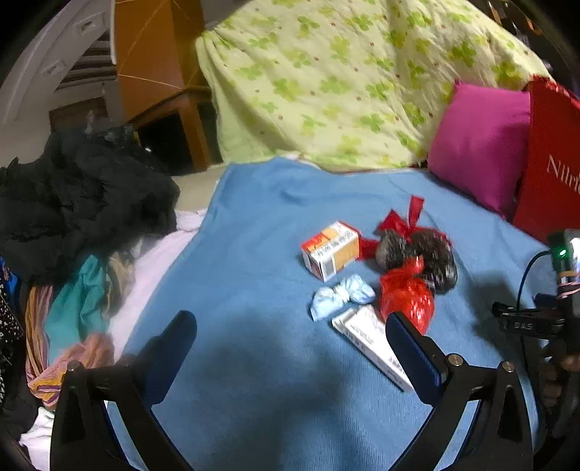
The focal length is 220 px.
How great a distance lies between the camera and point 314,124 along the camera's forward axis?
0.77 m

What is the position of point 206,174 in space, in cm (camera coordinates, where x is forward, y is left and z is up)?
(75.5, 30.9, 27.4)

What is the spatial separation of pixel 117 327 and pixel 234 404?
287mm

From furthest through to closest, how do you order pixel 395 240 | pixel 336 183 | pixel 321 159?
pixel 321 159, pixel 336 183, pixel 395 240

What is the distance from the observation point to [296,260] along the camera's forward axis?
36.2 centimetres

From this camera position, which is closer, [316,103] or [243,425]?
[243,425]

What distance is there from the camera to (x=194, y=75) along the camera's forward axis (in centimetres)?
70.5

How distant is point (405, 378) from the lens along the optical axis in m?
0.16

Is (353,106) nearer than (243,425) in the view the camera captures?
No

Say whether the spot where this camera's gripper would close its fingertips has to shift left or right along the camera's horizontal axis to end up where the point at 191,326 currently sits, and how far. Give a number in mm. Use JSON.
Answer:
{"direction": "left", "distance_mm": 49}

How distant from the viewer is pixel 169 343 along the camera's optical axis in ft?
0.25

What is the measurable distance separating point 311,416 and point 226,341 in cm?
14.0

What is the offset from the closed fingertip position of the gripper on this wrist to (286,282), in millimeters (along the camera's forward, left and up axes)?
(195, 4, -16)

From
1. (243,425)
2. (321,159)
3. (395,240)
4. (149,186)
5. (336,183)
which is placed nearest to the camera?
(243,425)

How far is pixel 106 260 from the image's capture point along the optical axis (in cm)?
38.1

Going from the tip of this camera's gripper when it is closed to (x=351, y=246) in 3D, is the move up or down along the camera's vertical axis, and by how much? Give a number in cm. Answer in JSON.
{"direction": "up", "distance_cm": 3.7}

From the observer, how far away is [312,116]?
2.562 feet

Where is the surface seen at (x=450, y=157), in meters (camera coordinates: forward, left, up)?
(0.453, -0.442, 0.250)

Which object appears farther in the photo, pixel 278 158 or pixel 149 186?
pixel 278 158

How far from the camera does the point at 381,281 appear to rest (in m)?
0.24

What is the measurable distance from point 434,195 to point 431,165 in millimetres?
200

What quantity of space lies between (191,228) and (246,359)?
0.43 m

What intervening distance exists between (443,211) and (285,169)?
432mm

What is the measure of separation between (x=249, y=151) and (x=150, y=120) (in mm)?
501

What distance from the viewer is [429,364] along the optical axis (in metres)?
0.06

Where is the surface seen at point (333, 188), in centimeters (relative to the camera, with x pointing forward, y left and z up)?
(56.4, -11.5, 15.6)

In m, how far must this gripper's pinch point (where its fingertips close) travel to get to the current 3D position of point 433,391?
0.09
